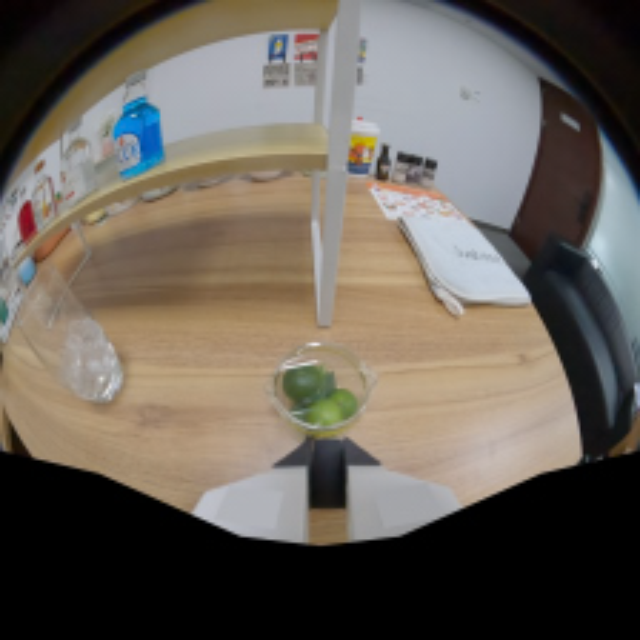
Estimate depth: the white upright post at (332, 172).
120 mm
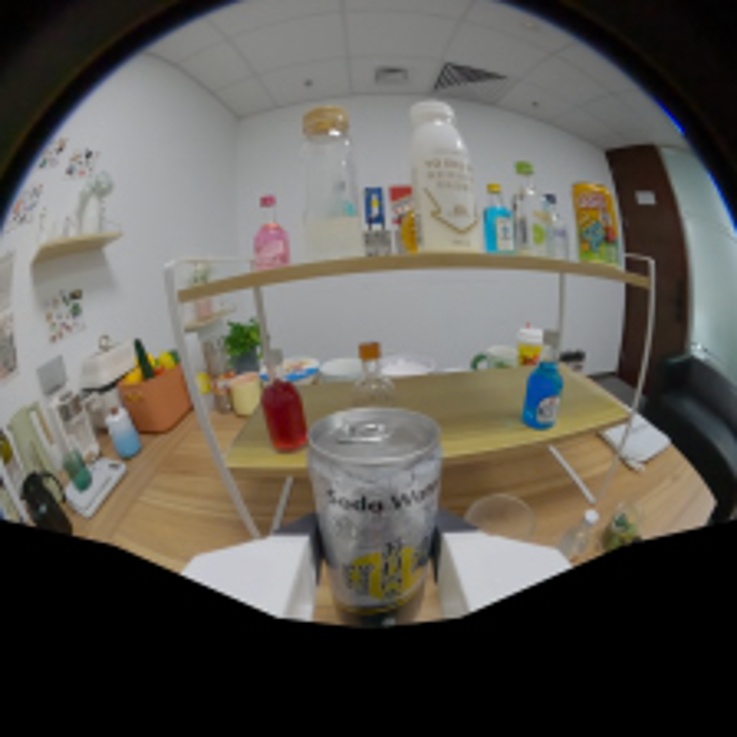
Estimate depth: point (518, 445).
240 mm
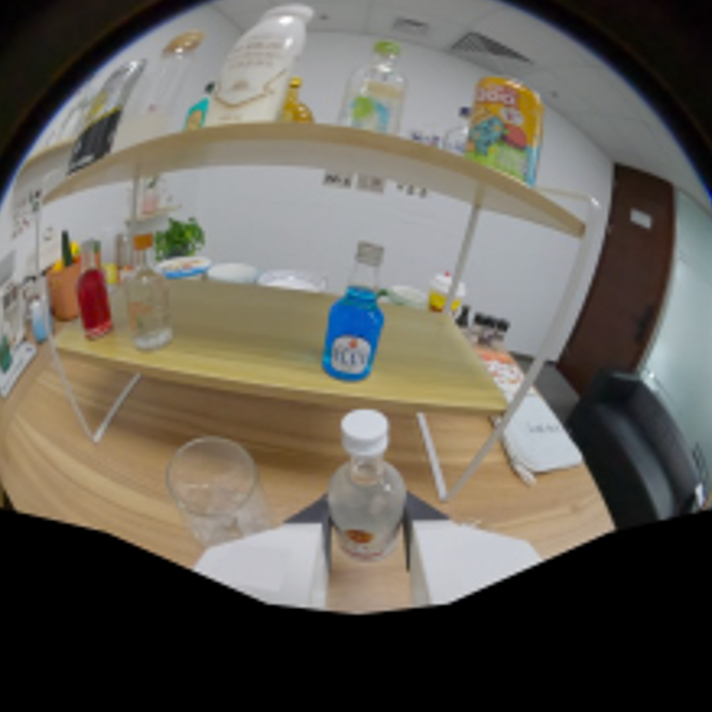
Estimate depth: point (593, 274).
1941 mm
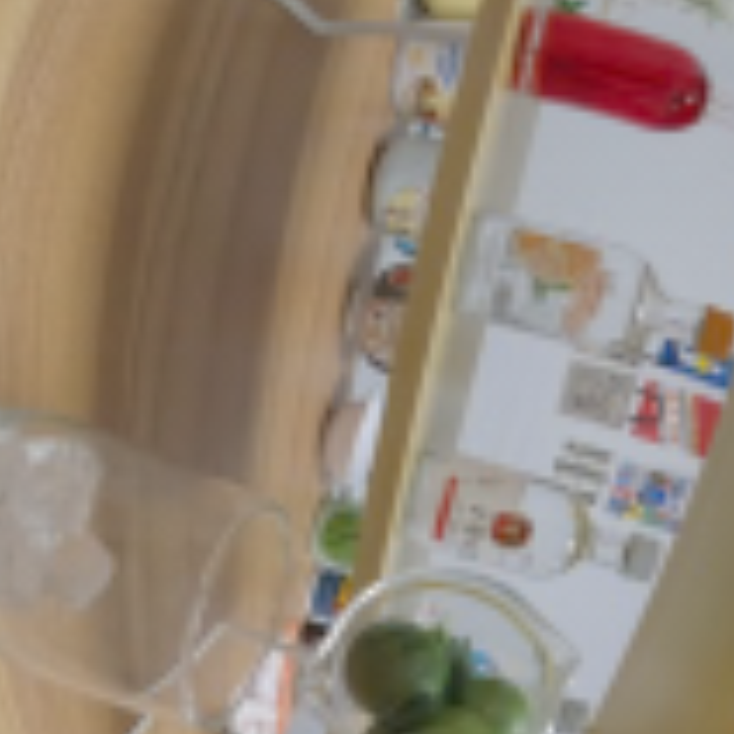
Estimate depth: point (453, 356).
240 mm
